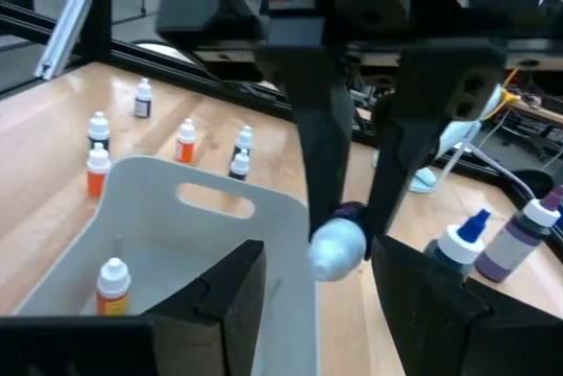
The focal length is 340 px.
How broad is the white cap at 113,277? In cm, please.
About 1.7 centimeters, judging by the image.

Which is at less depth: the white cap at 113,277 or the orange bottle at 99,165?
The white cap is nearer.

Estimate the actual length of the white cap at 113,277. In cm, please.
It measures roughly 2.5 centimeters.

